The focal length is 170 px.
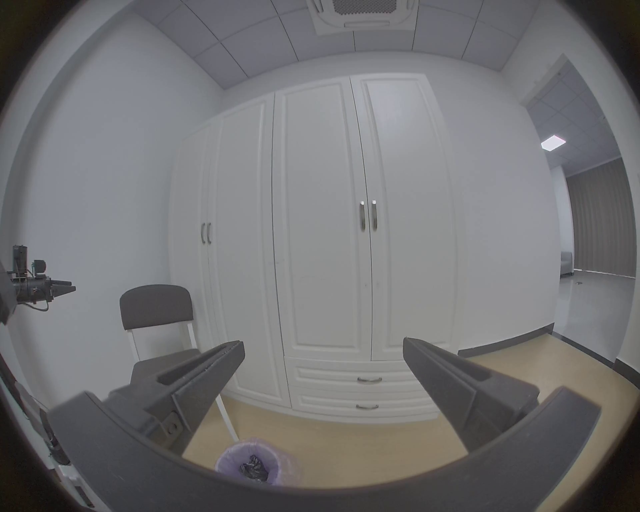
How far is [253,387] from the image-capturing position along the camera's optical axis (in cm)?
80.3

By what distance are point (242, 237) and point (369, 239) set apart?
559 millimetres

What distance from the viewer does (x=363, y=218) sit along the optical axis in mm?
642

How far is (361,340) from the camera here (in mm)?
666

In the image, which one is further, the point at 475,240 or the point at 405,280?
the point at 475,240

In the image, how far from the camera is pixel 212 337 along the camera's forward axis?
840mm

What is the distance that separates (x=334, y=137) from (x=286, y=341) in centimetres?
92.8

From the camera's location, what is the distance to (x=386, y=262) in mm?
635

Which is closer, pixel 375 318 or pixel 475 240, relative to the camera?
pixel 375 318

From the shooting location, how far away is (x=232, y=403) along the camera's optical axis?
32.18 inches

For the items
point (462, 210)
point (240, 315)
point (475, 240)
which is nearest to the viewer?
point (462, 210)

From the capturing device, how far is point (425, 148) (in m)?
0.57

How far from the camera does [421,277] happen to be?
607 mm

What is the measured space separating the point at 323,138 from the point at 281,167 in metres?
0.22

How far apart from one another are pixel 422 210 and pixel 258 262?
71.4 centimetres

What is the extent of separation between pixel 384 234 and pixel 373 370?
0.58m

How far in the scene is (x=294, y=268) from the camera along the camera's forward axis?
713 mm

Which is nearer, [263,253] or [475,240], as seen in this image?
[263,253]

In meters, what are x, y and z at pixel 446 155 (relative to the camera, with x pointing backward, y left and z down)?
(-0.551, -0.523, -0.418)

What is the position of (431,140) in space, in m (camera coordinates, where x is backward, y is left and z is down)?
(-0.560, -0.466, -0.483)

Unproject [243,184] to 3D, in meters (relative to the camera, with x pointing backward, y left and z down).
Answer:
(-0.749, 0.364, -0.345)

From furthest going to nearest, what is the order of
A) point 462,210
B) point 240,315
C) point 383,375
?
point 240,315 → point 383,375 → point 462,210

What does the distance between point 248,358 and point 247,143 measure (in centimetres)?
109.5
